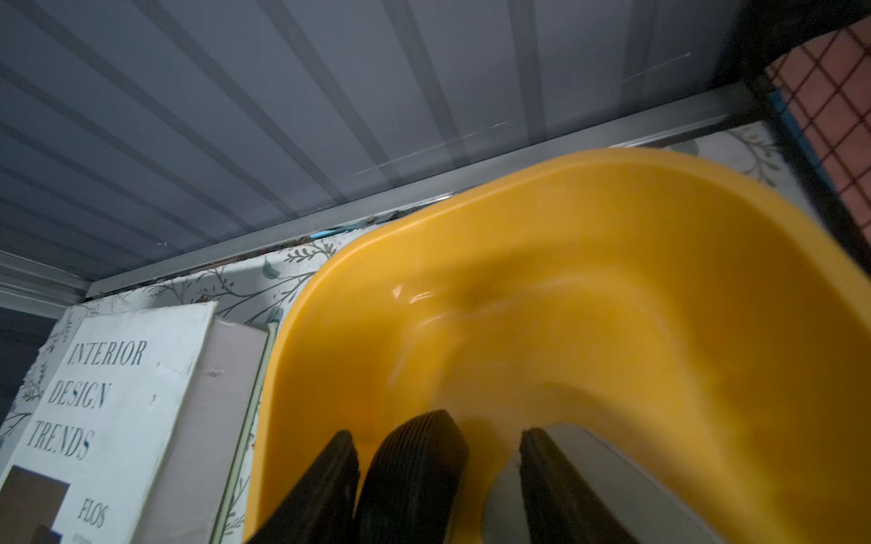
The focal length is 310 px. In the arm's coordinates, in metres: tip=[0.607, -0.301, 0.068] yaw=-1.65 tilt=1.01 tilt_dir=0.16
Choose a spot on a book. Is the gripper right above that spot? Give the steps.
Book: at (125, 448)
Where the gripper would land: (473, 445)
Offset right in the picture: about -0.179 m
Offset up in the picture: about -0.001 m
Picture right, in the arm's axes = (cos(yaw), sin(yaw)) = (cos(-1.65), sin(-1.65)) = (-0.079, -0.997)
Picture up, in the arm's axes = (-sin(yaw), cos(yaw)) = (0.997, -0.079)
Move = offset right * picture right + offset up * picture up = -0.179 * (-0.079, -0.997) + (-0.001) * (0.997, -0.079) = (0.013, 0.179) m
New position = tip + move = (0.607, -0.301) + (0.013, 0.179) = (0.620, -0.122) m
Distance to move = sqrt(0.013^2 + 0.179^2) = 0.179 m
Lined up (within 0.02 m)? 0.179 >= 0.02, so no
